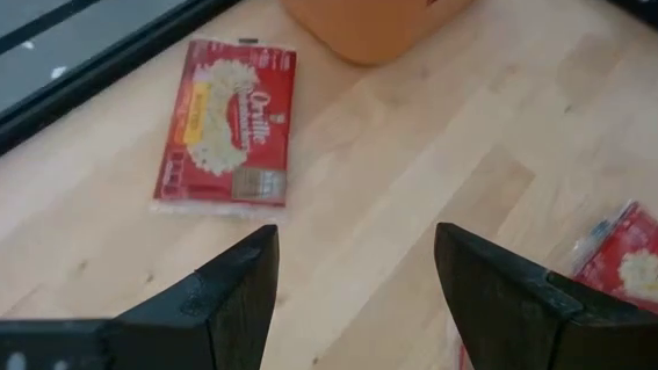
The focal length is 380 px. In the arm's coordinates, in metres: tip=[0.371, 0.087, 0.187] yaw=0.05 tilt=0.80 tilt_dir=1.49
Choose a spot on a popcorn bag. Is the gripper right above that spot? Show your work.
Popcorn bag: pixel (228, 123)
Where the gripper would land: (307, 314)
Offset right in the image ≈ -0.072 m
Offset up in the image ≈ 0.154 m
Image right, in the arm's axes = (cos(yaw), sin(yaw)) = (cos(0.05), sin(0.05)) = (0.999, 0.050)
Image up, in the arm's axes = (-sin(yaw), cos(yaw)) = (-0.050, 0.999)
Move = offset right × image right + offset up × image up = -0.072 × (0.999, 0.050) + 0.154 × (-0.050, 0.999) = (-0.080, 0.150) m
New position = tip + move = (0.371, 0.087) + (-0.080, 0.150) = (0.291, 0.237) m
Length of the move = √((-0.080)² + 0.150²) = 0.170 m
Lined up (within 0.02 m)? 0.170 ≥ 0.02, so no
